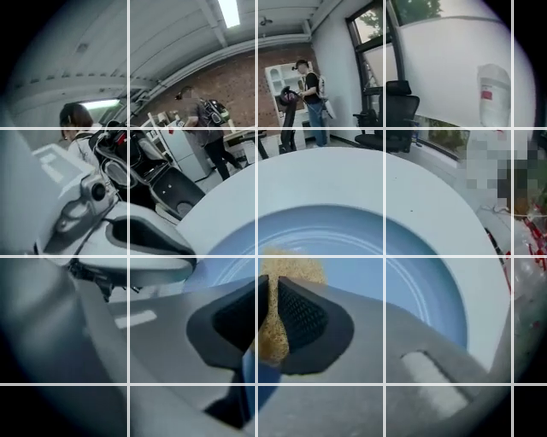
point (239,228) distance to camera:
15 centimeters
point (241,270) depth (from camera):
13 centimeters
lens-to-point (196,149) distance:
260 centimeters
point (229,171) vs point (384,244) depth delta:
259 centimeters
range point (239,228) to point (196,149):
343 centimeters
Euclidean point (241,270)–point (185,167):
350 centimeters
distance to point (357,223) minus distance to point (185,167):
-254 centimeters
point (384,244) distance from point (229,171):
298 centimeters
